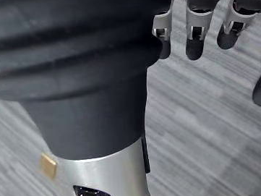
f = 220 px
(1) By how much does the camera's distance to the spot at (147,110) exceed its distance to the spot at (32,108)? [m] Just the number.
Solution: 0.660
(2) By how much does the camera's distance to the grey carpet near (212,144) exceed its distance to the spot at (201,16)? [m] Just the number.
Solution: 0.473
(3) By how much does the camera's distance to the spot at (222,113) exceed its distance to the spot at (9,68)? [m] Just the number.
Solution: 0.531
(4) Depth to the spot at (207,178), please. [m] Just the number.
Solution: 0.646
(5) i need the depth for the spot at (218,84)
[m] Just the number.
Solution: 0.586
